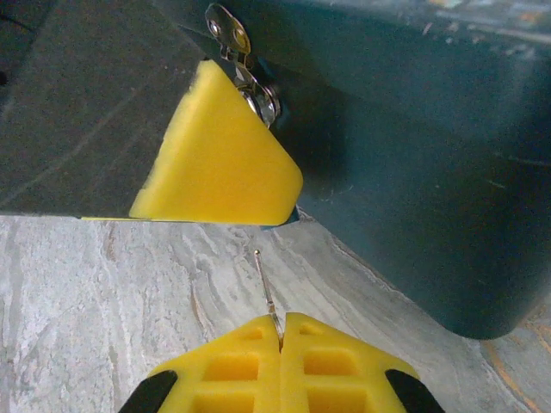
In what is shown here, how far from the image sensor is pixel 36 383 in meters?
0.200

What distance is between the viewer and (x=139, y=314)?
0.623ft

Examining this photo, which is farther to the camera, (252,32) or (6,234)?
(6,234)

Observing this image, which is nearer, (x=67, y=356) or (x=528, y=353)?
(x=528, y=353)

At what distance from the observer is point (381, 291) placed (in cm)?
13.7

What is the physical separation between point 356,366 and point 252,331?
0.088 feet

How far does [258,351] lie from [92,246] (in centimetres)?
21.6

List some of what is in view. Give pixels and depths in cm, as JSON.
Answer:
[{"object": "small metal padlock", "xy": [250, 77], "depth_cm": 8.8}, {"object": "marble table", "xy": [86, 292], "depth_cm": 22.1}, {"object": "thin key", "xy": [267, 288], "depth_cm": 15.7}]

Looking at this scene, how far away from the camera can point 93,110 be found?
2.39 inches

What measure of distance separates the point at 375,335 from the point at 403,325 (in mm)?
11

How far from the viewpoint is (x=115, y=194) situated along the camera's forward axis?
65mm

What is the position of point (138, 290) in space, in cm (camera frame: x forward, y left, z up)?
(20.0, 8.3, -5.0)

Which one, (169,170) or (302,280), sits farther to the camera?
(302,280)

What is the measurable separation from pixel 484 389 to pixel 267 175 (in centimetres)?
10.0

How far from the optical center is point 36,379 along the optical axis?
201 mm

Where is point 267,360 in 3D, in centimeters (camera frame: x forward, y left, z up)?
(6.8, 0.2, -3.1)

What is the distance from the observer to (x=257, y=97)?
0.089 m

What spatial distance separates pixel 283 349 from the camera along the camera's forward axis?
0.072 metres
